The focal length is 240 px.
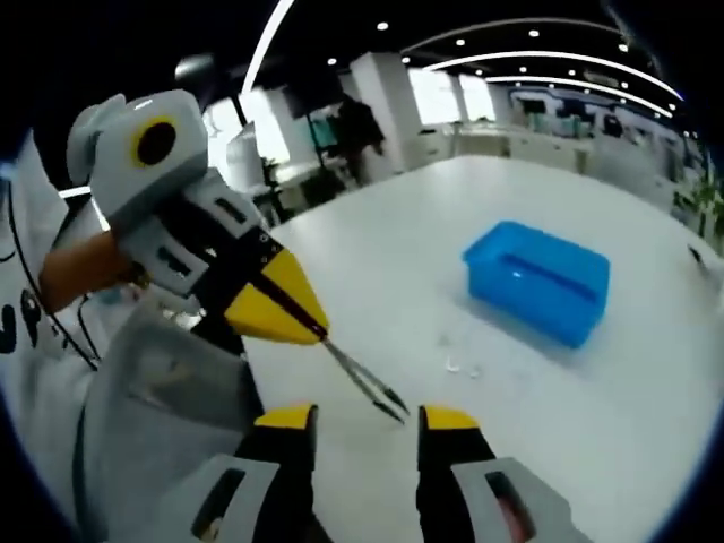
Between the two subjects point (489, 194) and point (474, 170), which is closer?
point (489, 194)

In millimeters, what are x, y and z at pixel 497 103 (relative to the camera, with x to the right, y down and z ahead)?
(2933, -4097, 3551)

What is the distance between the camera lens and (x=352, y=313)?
0.303 m

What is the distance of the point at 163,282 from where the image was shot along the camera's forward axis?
88mm

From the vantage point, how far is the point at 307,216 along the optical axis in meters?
0.686

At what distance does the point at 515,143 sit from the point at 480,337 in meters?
2.713

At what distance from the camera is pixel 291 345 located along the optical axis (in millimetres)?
283

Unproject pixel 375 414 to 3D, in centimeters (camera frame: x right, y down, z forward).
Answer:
(0.9, 11.2, 19.1)

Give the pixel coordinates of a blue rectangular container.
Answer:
[537, 277]

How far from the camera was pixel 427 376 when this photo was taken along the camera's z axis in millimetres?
209

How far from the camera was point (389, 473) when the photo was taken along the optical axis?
0.477 ft

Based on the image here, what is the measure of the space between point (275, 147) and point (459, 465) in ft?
14.566

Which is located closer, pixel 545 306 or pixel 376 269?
pixel 545 306

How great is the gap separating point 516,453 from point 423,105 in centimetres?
523.1

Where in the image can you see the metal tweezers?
(364,382)

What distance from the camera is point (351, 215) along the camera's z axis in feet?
1.945

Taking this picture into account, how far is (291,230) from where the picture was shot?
0.633m

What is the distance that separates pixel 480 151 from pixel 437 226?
11.057 feet

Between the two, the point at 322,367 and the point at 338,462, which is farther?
the point at 322,367
